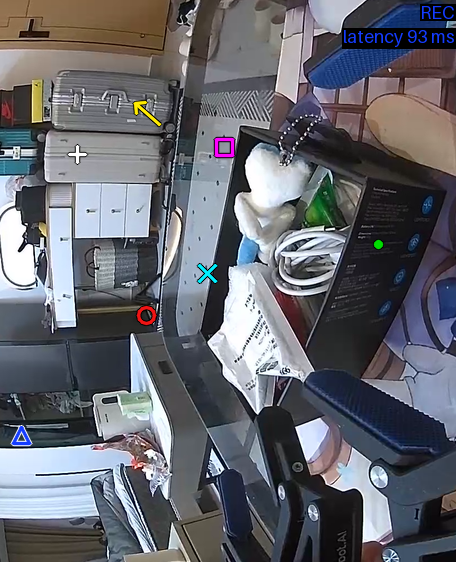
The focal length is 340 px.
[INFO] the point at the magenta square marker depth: 0.414m
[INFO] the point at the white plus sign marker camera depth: 1.670m
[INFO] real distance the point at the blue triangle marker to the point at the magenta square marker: 3.126m
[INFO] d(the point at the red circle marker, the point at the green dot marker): 2.509m
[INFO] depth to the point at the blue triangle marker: 2.409m
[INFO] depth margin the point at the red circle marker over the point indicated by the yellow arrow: 0.885m
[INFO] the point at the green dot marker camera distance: 0.150m
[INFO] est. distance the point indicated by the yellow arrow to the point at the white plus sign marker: 0.437m
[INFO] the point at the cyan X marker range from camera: 0.482m
